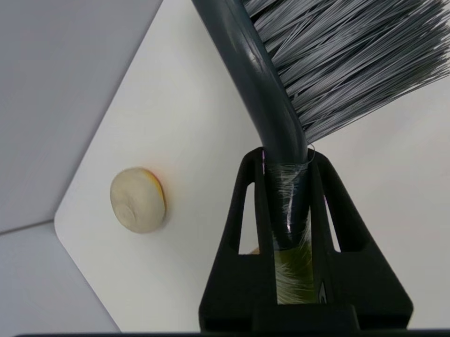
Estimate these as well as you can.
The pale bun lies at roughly 12 inches from the camera.
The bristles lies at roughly 4 inches from the camera.
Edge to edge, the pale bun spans 2 inches.
